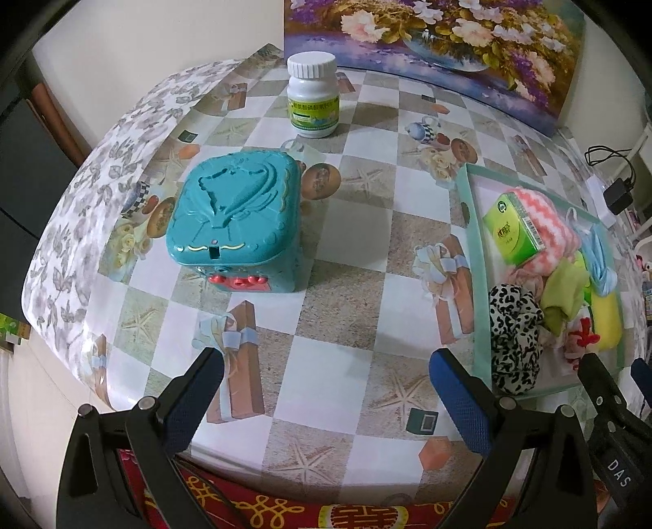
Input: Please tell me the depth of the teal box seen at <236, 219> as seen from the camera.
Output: ~125 millimetres
